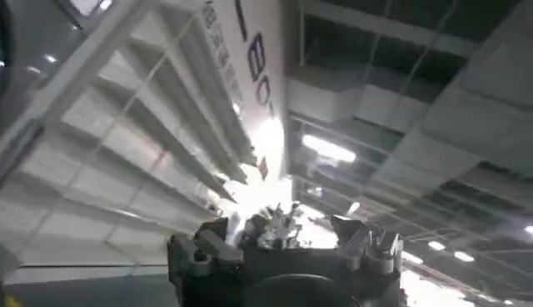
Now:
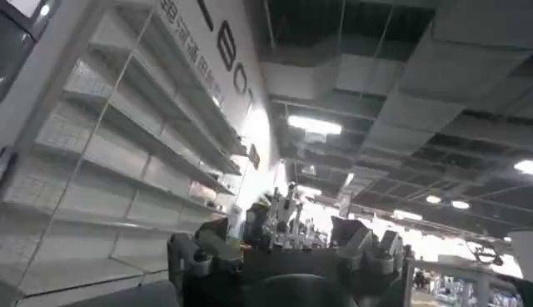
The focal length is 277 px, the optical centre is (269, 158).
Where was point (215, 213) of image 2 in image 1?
[215, 217]
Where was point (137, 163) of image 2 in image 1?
[150, 156]
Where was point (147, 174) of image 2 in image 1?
[158, 168]
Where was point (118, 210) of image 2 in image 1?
[123, 198]
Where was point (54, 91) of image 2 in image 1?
[88, 76]
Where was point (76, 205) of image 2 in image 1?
[85, 186]
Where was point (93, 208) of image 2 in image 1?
[100, 191]
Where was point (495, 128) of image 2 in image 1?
[511, 186]
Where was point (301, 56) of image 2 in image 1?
[327, 79]
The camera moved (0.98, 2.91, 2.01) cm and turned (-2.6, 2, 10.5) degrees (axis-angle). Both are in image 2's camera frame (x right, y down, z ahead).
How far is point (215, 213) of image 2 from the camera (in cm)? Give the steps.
Match in image 1: (215, 217)
Lens distortion: small
Without the rotation = (215, 217) rotated by (2.6, -2, -10.5) degrees = (216, 214)
Parallax in x = 216 - 215 = 1 px, too small to triangulate
Depth: about 436.7 cm
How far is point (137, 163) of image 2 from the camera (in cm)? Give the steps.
Match in image 1: (150, 156)
Lens distortion: small
Without the rotation = (150, 156) rotated by (2.6, -2, -10.5) degrees = (139, 166)
Parallax in y = 166 - 163 = 3 px, too small to triangulate
Depth: about 237.3 cm
